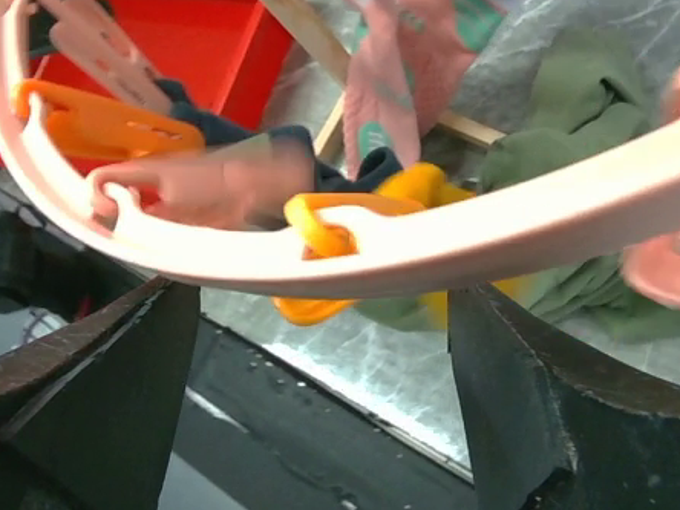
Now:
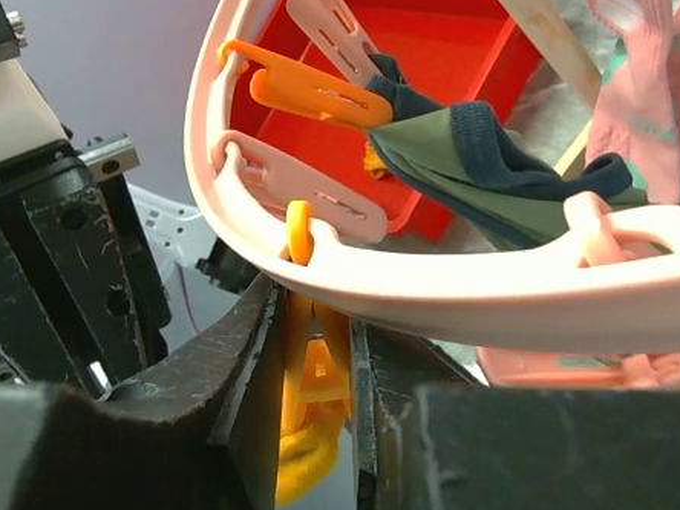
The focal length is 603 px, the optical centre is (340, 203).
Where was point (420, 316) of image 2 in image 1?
moved
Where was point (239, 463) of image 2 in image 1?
on the gripper
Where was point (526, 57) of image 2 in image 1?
[279, 39]
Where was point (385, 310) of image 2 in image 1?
moved
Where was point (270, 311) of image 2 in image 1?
on the gripper
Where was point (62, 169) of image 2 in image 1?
out of view
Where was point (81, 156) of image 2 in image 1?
out of view
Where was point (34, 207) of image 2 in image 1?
out of view
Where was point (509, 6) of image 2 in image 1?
out of view
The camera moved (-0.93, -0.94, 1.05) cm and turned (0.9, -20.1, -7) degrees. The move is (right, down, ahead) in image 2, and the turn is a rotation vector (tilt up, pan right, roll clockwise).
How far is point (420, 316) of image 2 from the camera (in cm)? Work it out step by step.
Same point in image 1: it moved, so can't triangulate
Depth by eye ≈ 10.4 cm
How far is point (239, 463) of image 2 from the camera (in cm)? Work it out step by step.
Same point in image 1: it moves with the camera, so can't triangulate
Depth by eye ≈ 6.9 cm
